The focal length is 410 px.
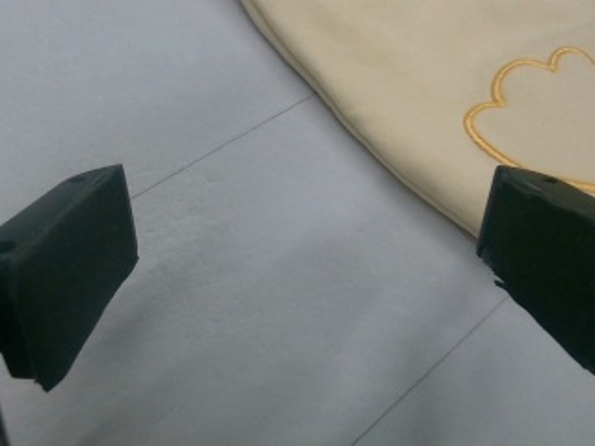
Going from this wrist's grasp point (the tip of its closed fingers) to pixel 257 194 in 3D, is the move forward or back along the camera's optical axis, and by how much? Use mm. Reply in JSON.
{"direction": "forward", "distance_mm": 21}

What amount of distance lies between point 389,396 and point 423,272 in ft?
0.12

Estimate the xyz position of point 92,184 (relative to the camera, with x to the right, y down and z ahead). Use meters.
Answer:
(-0.036, -0.007, 0.069)

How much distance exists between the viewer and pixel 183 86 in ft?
0.47

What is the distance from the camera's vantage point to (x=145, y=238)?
0.388 ft

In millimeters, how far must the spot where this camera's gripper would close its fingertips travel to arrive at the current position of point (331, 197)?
26

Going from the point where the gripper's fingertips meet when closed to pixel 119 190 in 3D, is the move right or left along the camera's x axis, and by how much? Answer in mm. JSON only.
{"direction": "left", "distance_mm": 34}

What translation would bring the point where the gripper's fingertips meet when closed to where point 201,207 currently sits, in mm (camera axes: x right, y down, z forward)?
(-30, 0, 17)

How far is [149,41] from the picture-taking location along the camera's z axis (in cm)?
14.9

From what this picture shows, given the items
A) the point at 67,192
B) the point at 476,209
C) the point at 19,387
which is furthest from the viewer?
the point at 476,209

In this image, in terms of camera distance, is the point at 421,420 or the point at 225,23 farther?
the point at 225,23

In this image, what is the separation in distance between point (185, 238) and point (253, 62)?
7.4 cm

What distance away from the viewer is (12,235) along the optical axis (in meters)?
0.06

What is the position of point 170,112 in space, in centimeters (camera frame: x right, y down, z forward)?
(-4.4, -3.8, 13.7)

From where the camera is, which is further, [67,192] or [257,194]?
[257,194]

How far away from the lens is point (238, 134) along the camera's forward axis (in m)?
0.14

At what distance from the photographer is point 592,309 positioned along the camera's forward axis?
2.42 inches

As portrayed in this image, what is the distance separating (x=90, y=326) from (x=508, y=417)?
107 millimetres

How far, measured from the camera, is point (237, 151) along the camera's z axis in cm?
13.4

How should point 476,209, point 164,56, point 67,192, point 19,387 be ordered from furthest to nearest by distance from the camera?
point 164,56, point 476,209, point 19,387, point 67,192

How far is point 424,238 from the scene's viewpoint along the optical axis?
0.13m

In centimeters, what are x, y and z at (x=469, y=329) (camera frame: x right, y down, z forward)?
(5.0, 3.1, 11.9)

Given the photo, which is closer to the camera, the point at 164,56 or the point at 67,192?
the point at 67,192

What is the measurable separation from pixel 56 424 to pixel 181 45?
0.426ft

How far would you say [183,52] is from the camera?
0.489 ft

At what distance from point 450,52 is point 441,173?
0.05 meters
